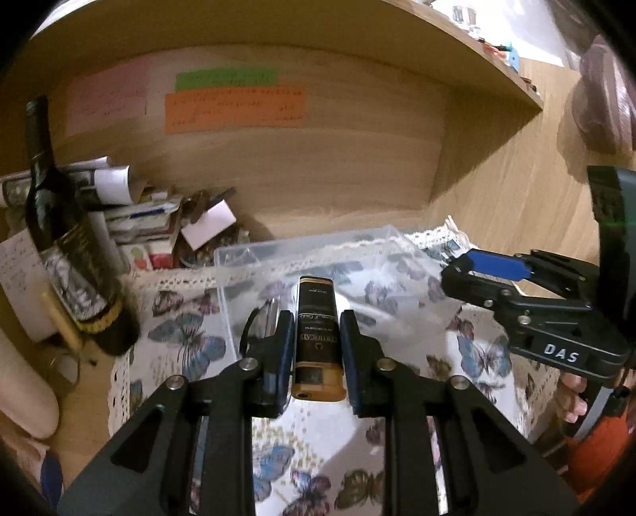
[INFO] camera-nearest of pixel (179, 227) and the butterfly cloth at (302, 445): butterfly cloth at (302, 445)
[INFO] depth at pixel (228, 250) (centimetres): 27.5
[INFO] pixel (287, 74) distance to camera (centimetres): 27.8
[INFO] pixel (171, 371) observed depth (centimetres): 20.2
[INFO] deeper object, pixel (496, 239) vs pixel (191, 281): pixel (496, 239)
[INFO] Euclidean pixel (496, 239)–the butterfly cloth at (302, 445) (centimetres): 44.5
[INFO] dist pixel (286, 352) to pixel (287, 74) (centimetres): 35.5
